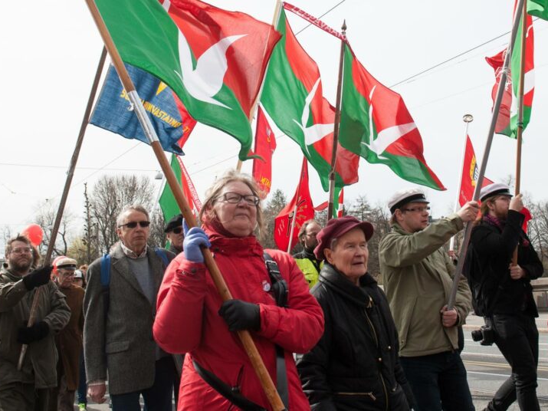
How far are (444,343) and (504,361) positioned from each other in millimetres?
6884

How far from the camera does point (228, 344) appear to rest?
2634 mm

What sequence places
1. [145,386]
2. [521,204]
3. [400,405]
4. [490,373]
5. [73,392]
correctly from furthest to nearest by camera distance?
[490,373]
[73,392]
[521,204]
[145,386]
[400,405]

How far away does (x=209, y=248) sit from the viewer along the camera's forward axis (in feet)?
9.19

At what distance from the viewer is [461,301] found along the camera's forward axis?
175 inches

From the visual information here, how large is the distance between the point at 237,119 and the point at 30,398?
10.8ft

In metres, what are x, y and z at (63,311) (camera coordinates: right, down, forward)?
(-1.96, 0.99, 5.62)

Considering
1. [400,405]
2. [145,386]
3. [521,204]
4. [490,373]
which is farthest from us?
[490,373]

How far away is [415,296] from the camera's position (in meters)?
4.27

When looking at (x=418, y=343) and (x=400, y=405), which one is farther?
(x=418, y=343)

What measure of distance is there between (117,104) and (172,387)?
235 cm

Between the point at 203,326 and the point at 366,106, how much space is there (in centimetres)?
408

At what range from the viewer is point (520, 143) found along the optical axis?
5.27 meters

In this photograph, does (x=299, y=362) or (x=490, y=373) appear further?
(x=490, y=373)

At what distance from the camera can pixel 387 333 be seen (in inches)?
130

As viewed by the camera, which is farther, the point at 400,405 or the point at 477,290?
the point at 477,290

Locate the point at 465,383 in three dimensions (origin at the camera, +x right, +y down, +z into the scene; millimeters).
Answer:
(1339, 1246, 4199)

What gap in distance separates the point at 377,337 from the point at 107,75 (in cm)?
284

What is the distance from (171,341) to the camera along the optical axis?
101 inches

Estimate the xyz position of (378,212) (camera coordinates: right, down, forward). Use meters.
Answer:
(12.96, 0.81, 74.74)

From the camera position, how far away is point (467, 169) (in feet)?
27.9

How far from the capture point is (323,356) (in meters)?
3.11

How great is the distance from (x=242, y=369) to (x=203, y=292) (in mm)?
379
